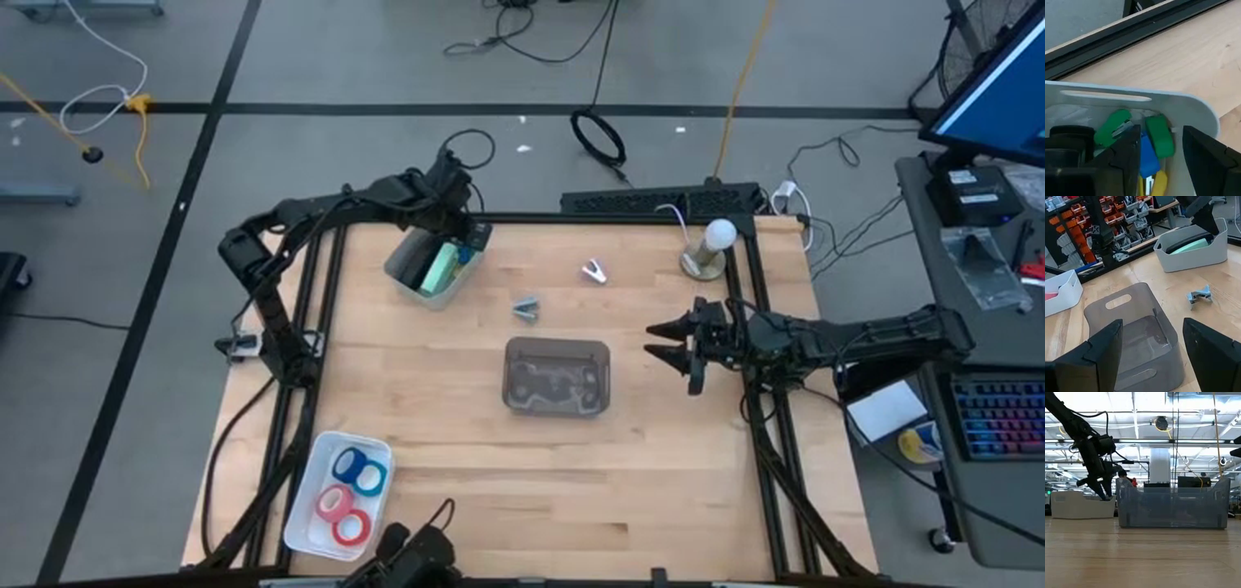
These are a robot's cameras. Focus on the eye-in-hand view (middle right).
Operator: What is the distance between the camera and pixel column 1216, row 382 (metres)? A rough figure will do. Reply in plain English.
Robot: In this image, the depth of pixel column 1216, row 382 is roughly 0.07 meters.
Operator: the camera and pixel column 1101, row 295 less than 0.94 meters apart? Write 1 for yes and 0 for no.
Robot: 1
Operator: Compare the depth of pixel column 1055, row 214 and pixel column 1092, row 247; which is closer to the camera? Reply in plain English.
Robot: From the camera's viewpoint, the closer of pixel column 1055, row 214 and pixel column 1092, row 247 is pixel column 1092, row 247.
